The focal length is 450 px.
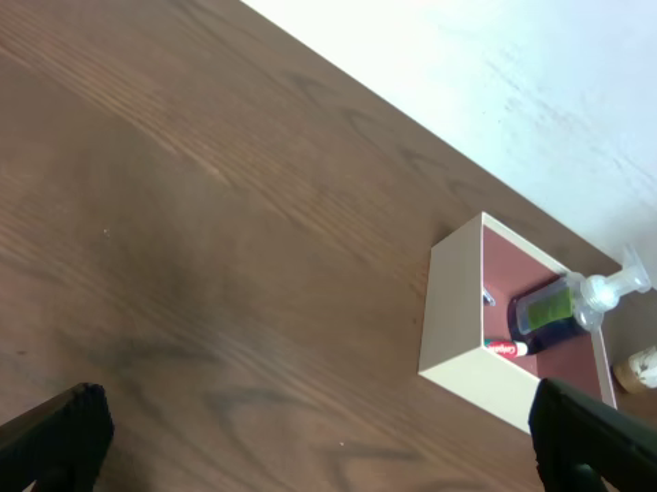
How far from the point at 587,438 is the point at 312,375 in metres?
0.353

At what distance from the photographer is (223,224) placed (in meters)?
0.445

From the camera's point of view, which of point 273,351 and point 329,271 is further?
point 329,271

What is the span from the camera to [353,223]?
1.795 feet

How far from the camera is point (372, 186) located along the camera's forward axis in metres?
0.604

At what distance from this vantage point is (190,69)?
53.5cm

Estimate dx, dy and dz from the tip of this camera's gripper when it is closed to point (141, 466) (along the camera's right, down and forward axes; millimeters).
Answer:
(-127, 123, 212)

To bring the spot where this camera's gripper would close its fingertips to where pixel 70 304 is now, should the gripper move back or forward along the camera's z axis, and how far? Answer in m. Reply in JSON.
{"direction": "forward", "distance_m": 0.239}

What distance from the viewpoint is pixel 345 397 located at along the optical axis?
42.2 cm

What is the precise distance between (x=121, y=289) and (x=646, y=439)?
0.365 m

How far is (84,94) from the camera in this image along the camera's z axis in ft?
1.428

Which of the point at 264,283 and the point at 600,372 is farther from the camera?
the point at 600,372

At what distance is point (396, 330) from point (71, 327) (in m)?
0.320

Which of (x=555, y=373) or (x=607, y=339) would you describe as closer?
(x=555, y=373)

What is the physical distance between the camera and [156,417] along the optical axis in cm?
32.7

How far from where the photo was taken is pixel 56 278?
13.30 inches

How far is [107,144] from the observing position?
421mm

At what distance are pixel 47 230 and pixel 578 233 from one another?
848 mm

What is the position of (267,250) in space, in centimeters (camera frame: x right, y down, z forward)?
(-6.3, 0.5, 45.9)

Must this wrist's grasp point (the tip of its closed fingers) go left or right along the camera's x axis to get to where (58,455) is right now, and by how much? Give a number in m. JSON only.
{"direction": "left", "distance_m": 0.043}

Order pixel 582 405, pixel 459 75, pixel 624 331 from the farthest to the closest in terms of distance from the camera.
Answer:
1. pixel 624 331
2. pixel 459 75
3. pixel 582 405

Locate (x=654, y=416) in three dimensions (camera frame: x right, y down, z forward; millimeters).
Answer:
(486, 254, 676)

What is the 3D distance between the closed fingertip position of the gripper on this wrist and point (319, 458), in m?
0.320

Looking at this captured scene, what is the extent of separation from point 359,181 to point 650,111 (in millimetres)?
450

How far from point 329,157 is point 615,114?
0.444m

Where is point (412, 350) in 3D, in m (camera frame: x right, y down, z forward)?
(0.092, 0.116, 0.494)

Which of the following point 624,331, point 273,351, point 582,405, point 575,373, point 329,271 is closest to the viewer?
point 582,405
